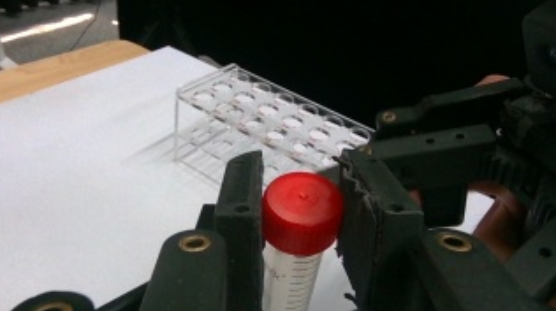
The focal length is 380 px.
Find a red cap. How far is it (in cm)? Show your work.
Location: (303, 201)
Endpoints: (302, 173), (302, 255)
Size in pixels = 255 - 173 = 82 px
Actual size ≈ 1.9 cm
Depth = focal length × actual size / size in pixels = 380 × 1.9 / 82 = 8.8 cm
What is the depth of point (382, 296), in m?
0.079
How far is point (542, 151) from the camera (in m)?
0.126
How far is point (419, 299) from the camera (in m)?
0.073
